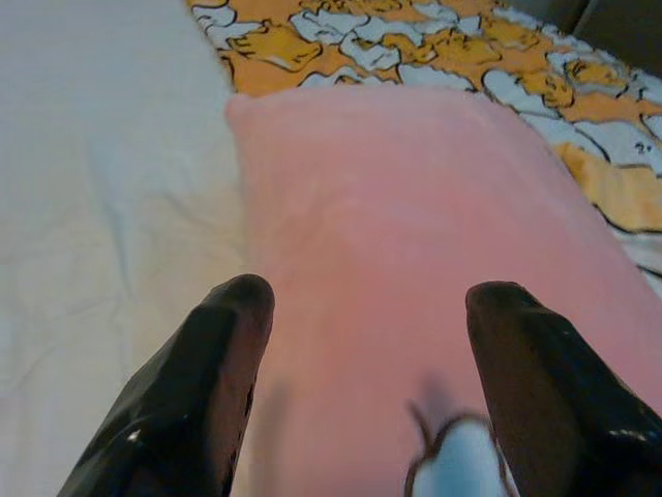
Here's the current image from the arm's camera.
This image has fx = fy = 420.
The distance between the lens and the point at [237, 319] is 0.078 m.
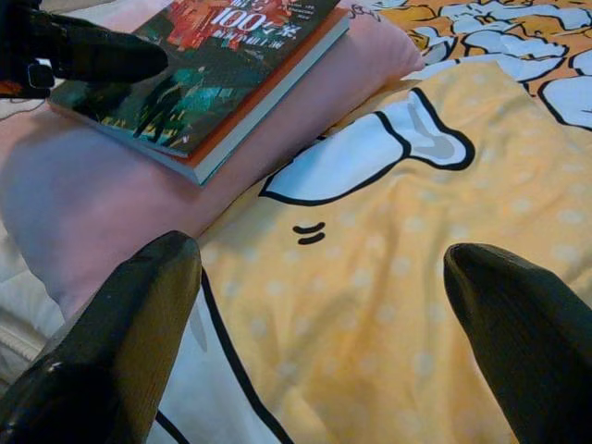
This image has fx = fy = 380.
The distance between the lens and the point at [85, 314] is 0.064 m.
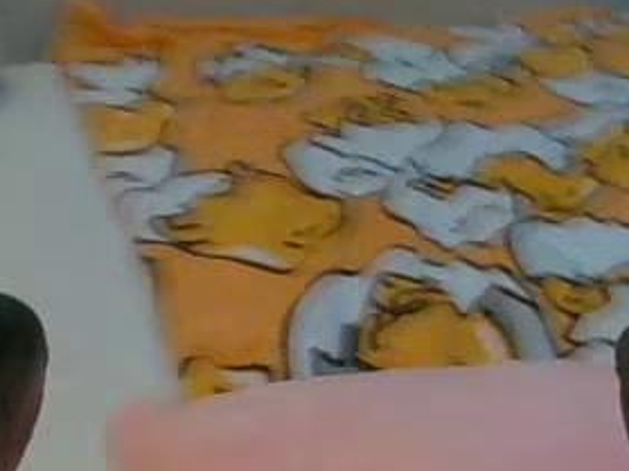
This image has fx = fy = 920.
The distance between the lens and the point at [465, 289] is 0.593 m.
